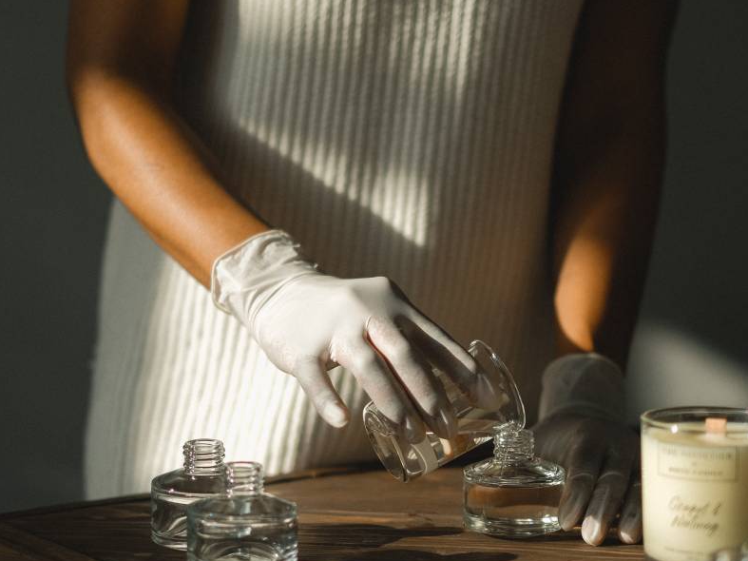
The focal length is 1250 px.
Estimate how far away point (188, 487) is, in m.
0.995
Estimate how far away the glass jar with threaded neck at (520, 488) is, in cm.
100.9
